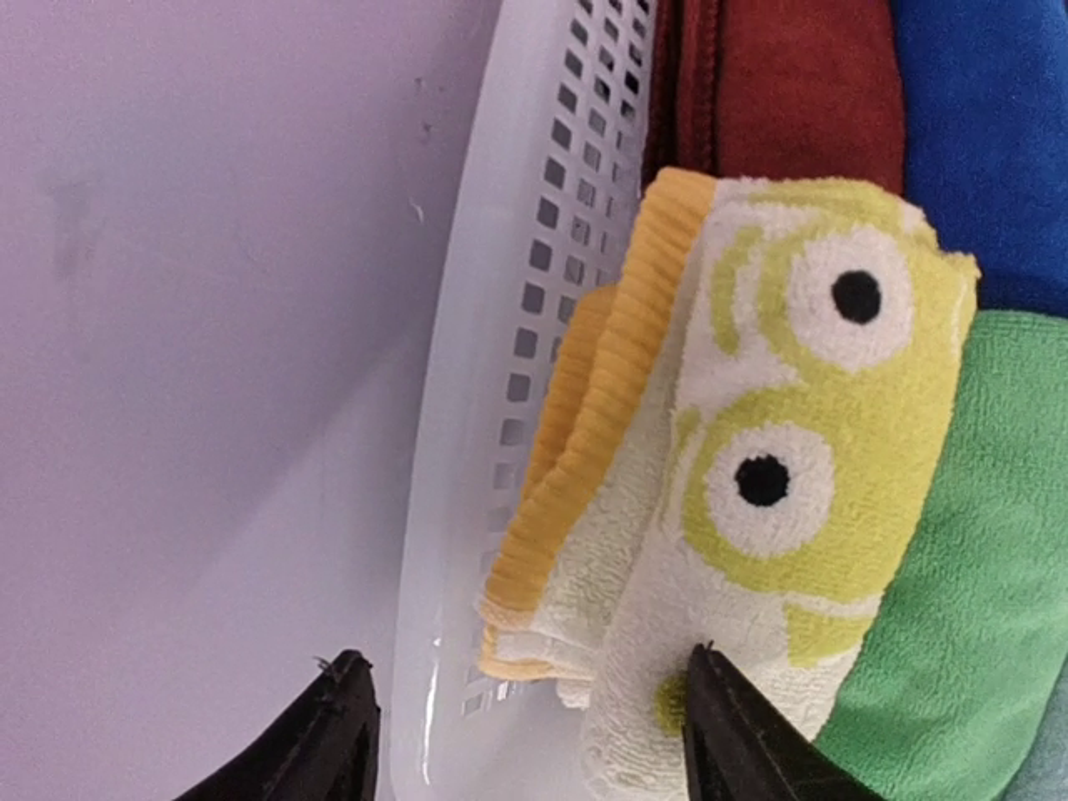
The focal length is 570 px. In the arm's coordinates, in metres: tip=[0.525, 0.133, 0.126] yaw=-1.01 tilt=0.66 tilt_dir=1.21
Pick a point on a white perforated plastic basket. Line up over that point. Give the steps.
White perforated plastic basket: pixel (546, 207)
Where the gripper would land: (565, 648)
Offset right in the image ~ -0.009 m
Offset up in the image ~ 0.098 m
Image right, in the arm's axes = (cos(yaw), sin(yaw)) = (cos(-1.01), sin(-1.01)) = (0.532, -0.847)
Image up, in the arm's axes = (-sin(yaw), cos(yaw)) = (0.847, 0.532)
Move = offset right * image right + offset up * image up = -0.009 * (0.532, -0.847) + 0.098 * (0.847, 0.532) = (0.078, 0.060) m
Goal = tip + move = (0.525, 0.133) + (0.078, 0.060) = (0.603, 0.193) m
Length of the move = sqrt(0.078**2 + 0.060**2) = 0.098 m
Lined up before the move (within 0.02 m)? 0.098 >= 0.02, so no
